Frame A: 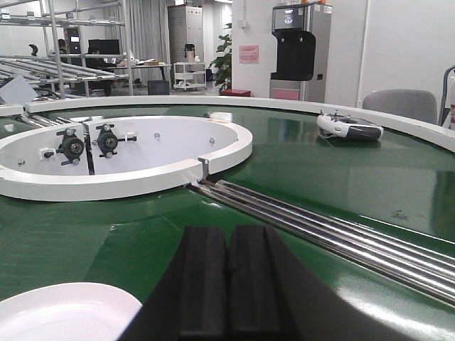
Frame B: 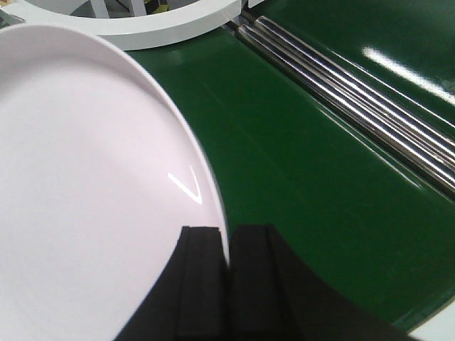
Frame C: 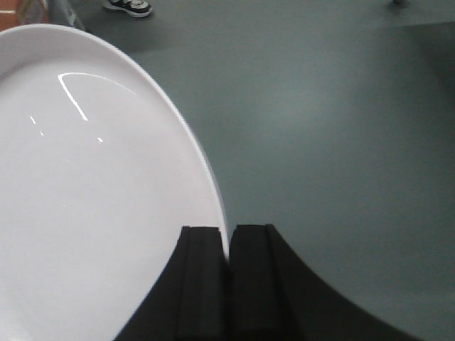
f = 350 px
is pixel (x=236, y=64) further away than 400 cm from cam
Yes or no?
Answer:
no
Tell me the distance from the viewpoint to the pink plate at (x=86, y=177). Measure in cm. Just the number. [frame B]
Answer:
16.5
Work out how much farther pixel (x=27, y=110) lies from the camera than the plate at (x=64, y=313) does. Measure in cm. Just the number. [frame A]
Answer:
107.3
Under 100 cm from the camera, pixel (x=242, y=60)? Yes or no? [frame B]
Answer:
yes
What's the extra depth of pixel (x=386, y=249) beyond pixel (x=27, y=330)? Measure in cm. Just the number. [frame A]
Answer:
13.2
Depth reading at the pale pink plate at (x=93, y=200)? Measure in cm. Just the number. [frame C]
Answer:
16.0
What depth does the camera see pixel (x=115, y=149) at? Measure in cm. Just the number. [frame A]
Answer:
112.1
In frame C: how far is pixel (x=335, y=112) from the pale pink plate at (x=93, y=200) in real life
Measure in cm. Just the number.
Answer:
142.1
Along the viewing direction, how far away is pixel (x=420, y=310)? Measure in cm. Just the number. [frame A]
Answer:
35.3
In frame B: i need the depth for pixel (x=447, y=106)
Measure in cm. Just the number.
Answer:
50.1
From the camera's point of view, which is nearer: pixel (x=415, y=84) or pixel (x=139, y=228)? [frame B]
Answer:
pixel (x=139, y=228)
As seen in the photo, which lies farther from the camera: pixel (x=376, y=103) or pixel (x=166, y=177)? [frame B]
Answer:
pixel (x=376, y=103)
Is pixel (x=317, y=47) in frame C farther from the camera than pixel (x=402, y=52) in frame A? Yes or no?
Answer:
no
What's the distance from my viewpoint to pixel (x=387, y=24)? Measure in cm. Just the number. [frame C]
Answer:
181.6
